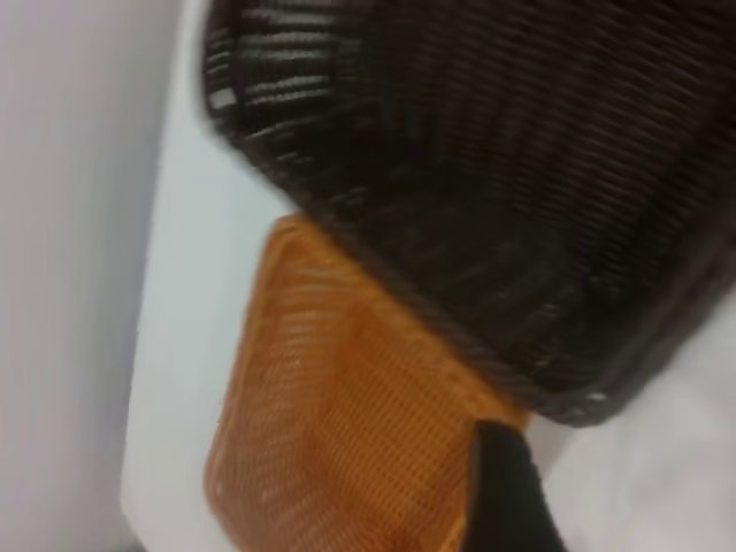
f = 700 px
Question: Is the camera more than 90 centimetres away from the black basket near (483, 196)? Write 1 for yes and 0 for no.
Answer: 0

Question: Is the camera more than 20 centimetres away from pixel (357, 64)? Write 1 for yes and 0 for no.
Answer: 1

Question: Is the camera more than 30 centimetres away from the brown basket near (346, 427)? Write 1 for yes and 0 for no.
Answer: 1

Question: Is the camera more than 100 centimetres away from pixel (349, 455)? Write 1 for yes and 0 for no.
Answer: 0

